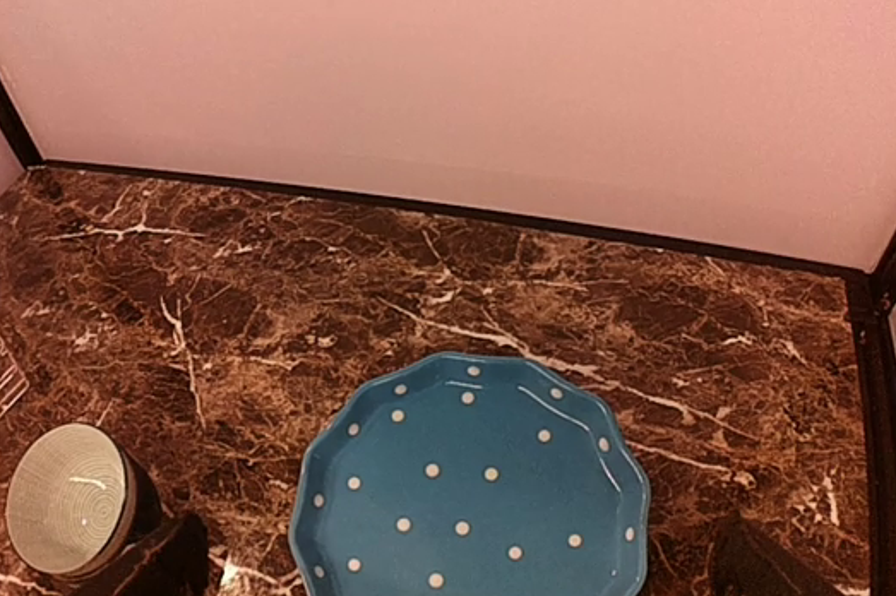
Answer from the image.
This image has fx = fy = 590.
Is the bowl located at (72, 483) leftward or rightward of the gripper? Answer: left
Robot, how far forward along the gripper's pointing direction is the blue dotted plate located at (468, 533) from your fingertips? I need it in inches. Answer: 5.7in
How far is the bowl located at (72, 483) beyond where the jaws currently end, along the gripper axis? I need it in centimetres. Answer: 17.5cm
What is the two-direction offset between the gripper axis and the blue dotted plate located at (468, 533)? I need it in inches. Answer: right by 0.2in; down by 7.0in
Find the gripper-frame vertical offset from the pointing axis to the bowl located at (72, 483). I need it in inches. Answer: down by 8.0in
